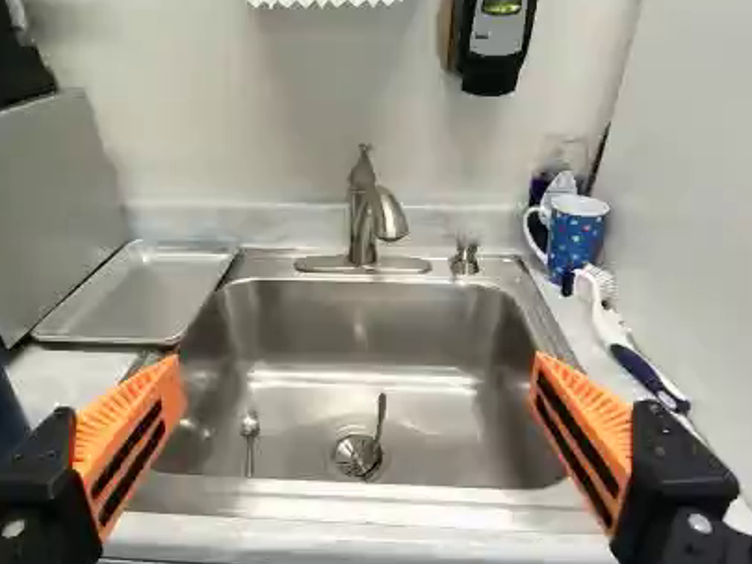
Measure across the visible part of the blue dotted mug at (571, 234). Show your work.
Actual size ~ 14.0 cm
Endpoints: (551, 278), (589, 197)
Apparent size = sqrt((589 - 551)**2 + (278 - 197)**2) = 89 px
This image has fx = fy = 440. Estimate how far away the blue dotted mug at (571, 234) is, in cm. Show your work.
Depth = focal length * actual size / apparent size = 440 * 14.0 / 89 = 69.2 cm
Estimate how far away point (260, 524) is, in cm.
41.2
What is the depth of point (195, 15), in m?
0.71
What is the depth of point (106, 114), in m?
0.80
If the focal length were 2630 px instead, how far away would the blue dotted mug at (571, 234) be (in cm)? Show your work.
Depth = focal length * actual size / apparent size = 2630 * 14.0 / 89 = 413.7 cm
